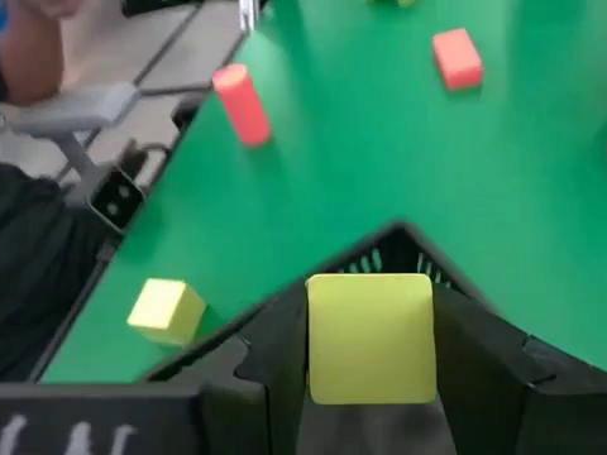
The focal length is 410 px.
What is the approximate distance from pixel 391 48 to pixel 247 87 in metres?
0.16

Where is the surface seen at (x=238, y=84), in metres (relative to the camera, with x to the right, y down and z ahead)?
(-0.053, -0.119, 0.342)

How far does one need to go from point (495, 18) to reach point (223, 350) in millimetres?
433

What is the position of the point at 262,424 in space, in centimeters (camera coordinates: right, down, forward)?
(-0.6, 2.7, 5.7)

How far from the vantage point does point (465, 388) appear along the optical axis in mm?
76

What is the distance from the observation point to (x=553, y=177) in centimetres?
25.3

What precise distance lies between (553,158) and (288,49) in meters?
0.32

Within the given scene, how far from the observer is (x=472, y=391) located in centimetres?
7.3

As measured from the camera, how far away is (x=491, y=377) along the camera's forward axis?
66mm

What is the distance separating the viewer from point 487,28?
37.7 centimetres

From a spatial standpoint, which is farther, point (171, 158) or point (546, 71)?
point (171, 158)

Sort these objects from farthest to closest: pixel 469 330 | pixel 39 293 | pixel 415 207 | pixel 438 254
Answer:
pixel 39 293 > pixel 415 207 > pixel 438 254 > pixel 469 330

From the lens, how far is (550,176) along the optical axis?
25.5cm

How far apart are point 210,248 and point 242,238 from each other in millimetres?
26

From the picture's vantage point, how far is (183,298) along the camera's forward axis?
0.26 meters

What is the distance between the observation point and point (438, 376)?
0.294ft

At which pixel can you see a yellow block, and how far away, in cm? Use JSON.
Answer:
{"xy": [371, 340], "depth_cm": 9.1}

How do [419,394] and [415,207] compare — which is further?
[415,207]
